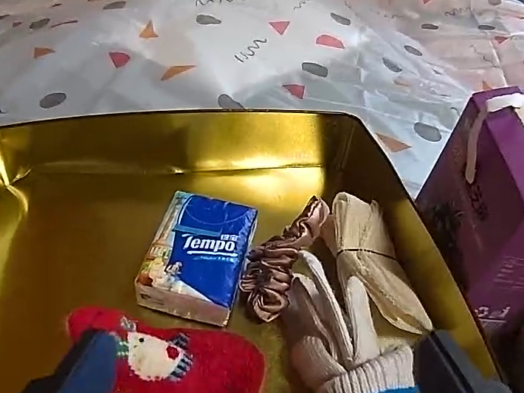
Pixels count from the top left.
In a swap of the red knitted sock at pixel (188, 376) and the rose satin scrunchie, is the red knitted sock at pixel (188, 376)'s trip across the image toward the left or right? Right.
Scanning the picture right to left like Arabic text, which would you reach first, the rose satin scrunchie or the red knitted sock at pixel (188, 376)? The rose satin scrunchie.
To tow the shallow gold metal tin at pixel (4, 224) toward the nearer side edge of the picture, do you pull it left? Yes.
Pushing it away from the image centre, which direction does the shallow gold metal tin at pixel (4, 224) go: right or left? Left.
